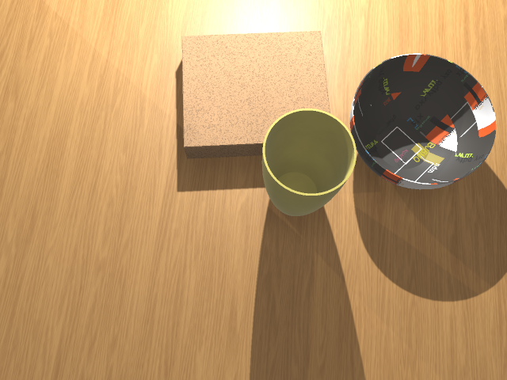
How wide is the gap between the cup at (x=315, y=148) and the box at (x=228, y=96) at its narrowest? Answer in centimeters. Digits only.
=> 1.4
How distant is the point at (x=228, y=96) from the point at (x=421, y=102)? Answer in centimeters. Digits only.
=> 24.4
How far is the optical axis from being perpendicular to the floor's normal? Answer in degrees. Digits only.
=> 73
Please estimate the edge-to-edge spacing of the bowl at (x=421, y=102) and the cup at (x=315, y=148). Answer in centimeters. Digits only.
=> 3.0
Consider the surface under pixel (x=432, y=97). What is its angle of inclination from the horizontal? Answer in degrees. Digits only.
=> 52
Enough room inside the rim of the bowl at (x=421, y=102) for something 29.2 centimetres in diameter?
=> No.
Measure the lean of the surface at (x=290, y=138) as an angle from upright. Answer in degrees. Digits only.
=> 5
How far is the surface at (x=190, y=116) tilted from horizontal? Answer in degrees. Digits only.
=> 0
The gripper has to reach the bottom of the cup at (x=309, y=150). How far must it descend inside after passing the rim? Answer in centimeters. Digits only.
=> 13.7
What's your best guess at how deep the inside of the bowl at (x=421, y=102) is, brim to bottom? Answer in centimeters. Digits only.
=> 7.8
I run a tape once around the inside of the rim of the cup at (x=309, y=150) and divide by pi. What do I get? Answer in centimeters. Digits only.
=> 8.5
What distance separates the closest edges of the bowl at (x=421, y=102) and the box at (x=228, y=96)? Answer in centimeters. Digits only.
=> 2.2
